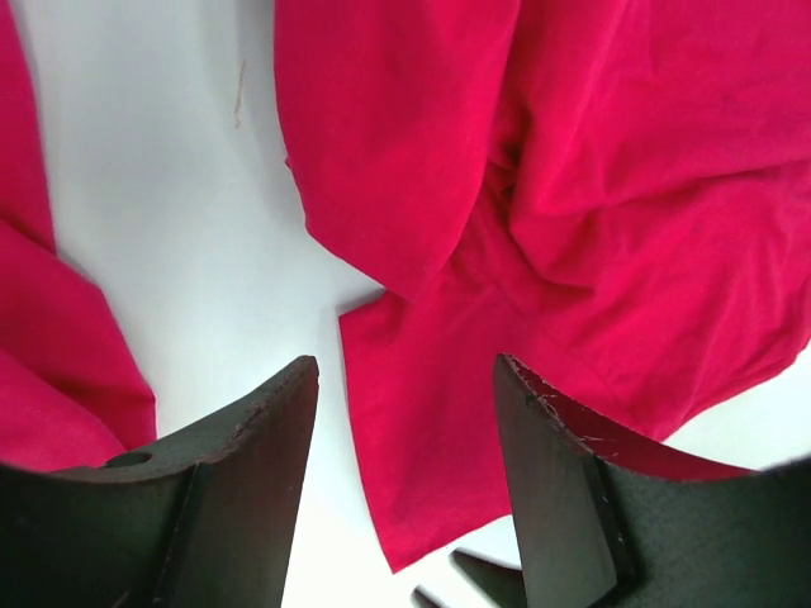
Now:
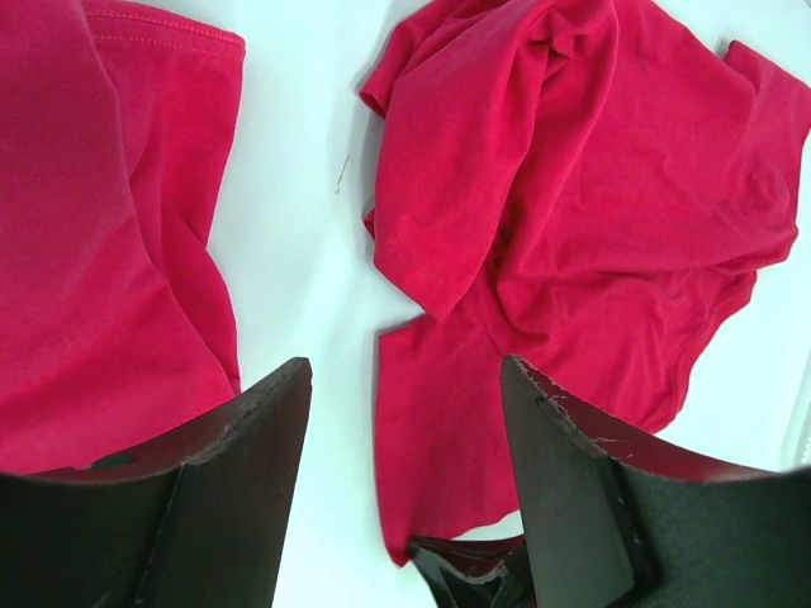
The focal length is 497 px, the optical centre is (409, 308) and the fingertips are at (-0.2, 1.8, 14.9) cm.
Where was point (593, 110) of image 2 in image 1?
out of view
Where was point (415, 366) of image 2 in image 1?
[396, 349]
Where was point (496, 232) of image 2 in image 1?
[488, 158]
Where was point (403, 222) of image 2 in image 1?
[327, 169]
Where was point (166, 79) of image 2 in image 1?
out of view
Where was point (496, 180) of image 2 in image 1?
[462, 82]
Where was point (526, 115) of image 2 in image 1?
out of view
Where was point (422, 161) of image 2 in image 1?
[333, 67]
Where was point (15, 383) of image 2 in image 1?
out of view
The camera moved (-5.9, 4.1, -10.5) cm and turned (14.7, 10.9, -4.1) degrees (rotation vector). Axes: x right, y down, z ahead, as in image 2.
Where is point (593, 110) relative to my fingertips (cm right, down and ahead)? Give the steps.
In image 1: out of view, so can't triangulate
Estimated depth ≈ 27.4 cm
Right of the camera = (x − centre x) × depth / focal length = (593 − 409) × 27.4 / 497 = 10.1 cm
Down from the camera = (y − centre y) × depth / focal length = (110 − 308) × 27.4 / 497 = -10.9 cm
Offset = (right, down, depth) − fingertips = (10.1, -10.9, 27.4) − (-0.2, 1.8, 14.9) = (10.3, -12.7, 12.5) cm
Would the fingertips close on that exact spot? no
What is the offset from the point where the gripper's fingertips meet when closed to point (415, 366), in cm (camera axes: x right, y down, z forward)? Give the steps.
In image 1: (396, 349)
Lens distortion: small
Without the rotation = (396, 349) rotated by (-14.7, -10.9, 4.1) degrees = (288, 482)
Shift in x = 288 − 415 = -127 px
Pixels from centre = 288 − 409 = -121 px
Depth = (focal length × move right − pixels from centre × move ahead) / shift = (497 × (-5.9) − (-121) × (-10.5)) / (-127) = (-2932.3 − 1270.5) / (-127) = -4202.8 / (-127) = 33.1 cm
Right of the camera = (x − centre x) × depth / focal length = (415 − 409) × 33.1 / 497 = 0.4 cm
Down from the camera = (y − centre y) × depth / focal length = (366 − 308) × 33.1 / 497 = 3.9 cm
Offset = (right, down, depth) − fingertips = (0.4, 3.9, 33.1) − (-0.2, 1.8, 14.9) = (0.6, 2.1, 18.2) cm
Would the fingertips close on that exact spot? no
